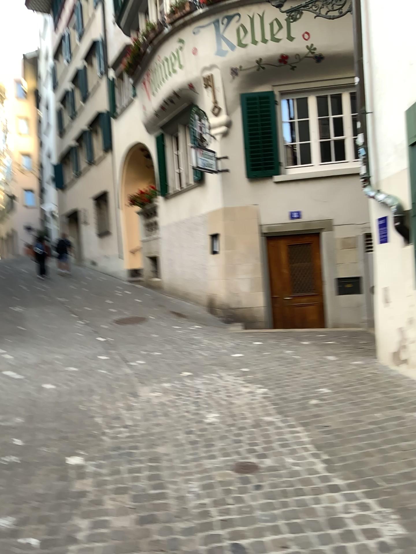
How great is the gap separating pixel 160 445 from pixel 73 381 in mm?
1857

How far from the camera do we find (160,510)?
2.47m

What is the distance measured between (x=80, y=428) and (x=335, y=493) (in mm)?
2059

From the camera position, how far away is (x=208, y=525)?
2.33 m

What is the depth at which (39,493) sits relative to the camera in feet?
8.76

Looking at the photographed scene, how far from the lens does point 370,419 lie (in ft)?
11.3

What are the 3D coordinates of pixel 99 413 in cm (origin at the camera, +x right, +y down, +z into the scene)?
(-92, 122, 397)

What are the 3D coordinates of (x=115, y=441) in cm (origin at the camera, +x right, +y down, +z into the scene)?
(-67, 125, 338)

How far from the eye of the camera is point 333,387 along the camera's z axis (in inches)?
171

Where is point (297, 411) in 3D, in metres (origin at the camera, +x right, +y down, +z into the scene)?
(0.73, 1.14, 3.77)

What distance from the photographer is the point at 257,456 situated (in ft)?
9.81

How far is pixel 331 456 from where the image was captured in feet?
9.49

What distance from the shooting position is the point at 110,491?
8.79 feet

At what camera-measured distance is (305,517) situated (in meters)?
2.30
